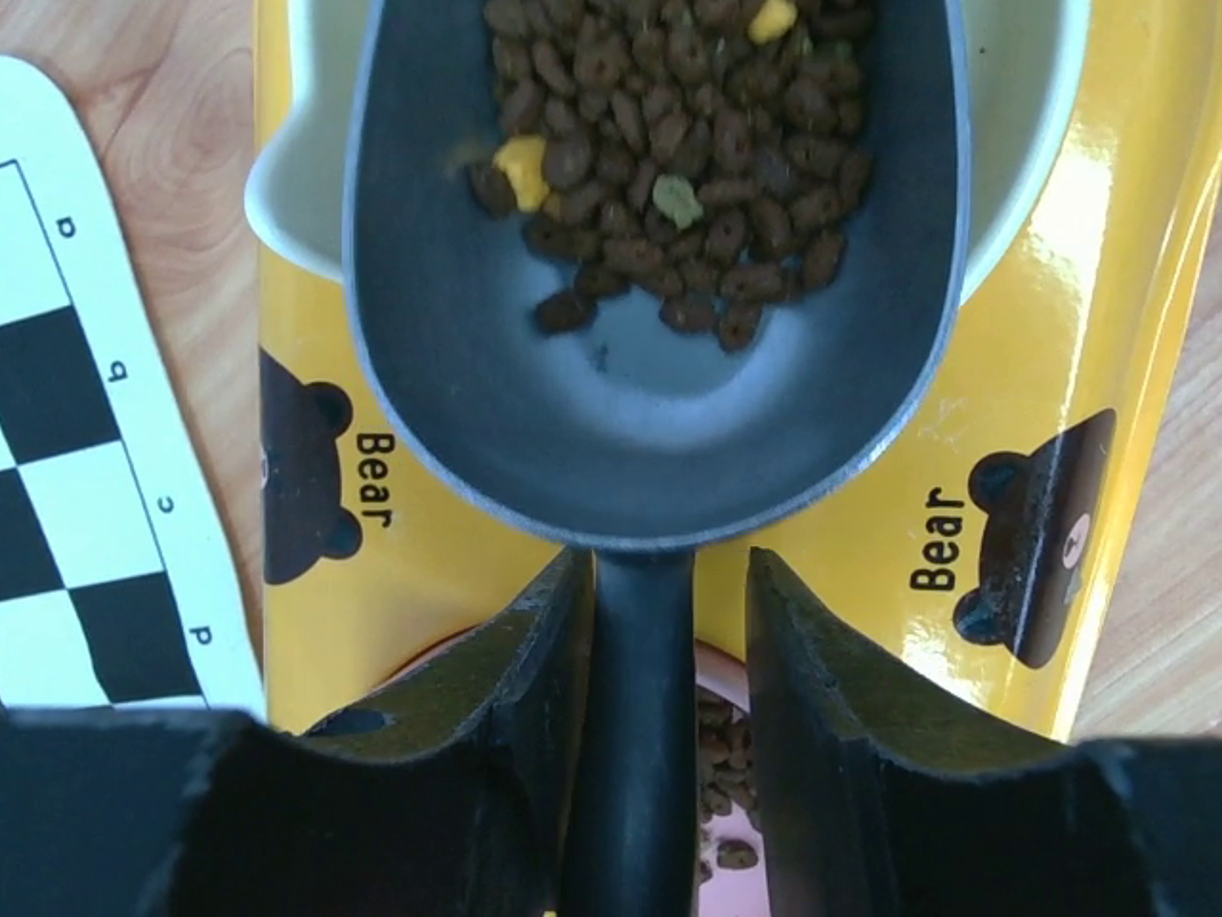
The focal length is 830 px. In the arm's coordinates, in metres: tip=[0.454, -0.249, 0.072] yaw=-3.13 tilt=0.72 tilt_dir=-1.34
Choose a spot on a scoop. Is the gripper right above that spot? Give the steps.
Scoop: at (636, 444)
Spot straight below the gripper: (669, 563)
Gap right in the picture ≈ -0.005 m
Gap up in the picture ≈ 0.023 m
Picture right, in the arm's axes = (cos(yaw), sin(yaw)) = (cos(-3.13), sin(-3.13)) = (-1.000, -0.012)
Picture up, in the arm's axes = (-sin(yaw), cos(yaw)) = (0.012, -1.000)
Move = gap right × picture right + gap up × picture up = -0.005 × (-1.000, -0.012) + 0.023 × (0.012, -1.000) = (0.005, -0.023) m
New position = tip + move = (0.454, -0.249) + (0.005, -0.023) = (0.459, -0.272) m
Length of the move = √(0.005² + (-0.023)²) = 0.024 m
Lined up (within 0.02 m)? 0.024 ≥ 0.02, so no
